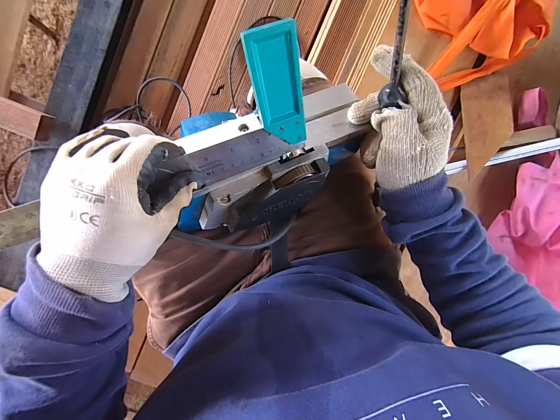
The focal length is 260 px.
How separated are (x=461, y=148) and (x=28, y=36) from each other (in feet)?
7.052

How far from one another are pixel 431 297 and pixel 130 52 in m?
0.909

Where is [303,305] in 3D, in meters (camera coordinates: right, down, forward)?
(0.025, 0.100, 0.272)

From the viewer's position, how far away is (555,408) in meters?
0.170

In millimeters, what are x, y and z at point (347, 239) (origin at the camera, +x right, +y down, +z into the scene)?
(92, 41, 357)

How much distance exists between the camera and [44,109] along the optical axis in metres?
0.691

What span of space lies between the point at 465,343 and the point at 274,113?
0.342 meters

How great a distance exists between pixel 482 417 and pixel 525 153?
1.664ft

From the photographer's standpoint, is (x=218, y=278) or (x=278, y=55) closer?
(x=278, y=55)

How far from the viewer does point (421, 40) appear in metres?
0.495

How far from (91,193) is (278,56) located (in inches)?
6.56

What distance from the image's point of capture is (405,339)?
0.253 m

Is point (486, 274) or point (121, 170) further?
point (486, 274)

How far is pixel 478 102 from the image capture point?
0.489 meters

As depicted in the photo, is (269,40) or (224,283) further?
(224,283)

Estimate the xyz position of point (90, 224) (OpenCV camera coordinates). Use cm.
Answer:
(-12.7, 1.0, 17.5)

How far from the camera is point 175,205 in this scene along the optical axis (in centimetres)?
22.1

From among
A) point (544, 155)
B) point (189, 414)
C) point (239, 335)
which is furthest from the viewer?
point (544, 155)

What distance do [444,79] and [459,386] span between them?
1.732ft

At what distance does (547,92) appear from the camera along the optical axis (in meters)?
0.482

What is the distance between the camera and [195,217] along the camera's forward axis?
28.6 centimetres

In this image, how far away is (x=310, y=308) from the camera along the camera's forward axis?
0.881 ft

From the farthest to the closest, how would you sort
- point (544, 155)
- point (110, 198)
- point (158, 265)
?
1. point (544, 155)
2. point (158, 265)
3. point (110, 198)
